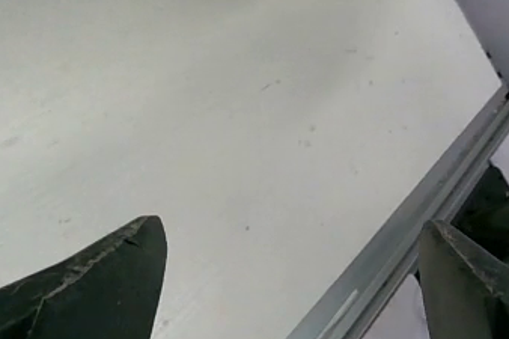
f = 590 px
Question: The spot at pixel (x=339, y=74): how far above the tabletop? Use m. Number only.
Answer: 0.000

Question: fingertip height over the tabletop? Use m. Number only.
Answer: 0.229

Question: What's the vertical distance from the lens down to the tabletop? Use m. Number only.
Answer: 0.344

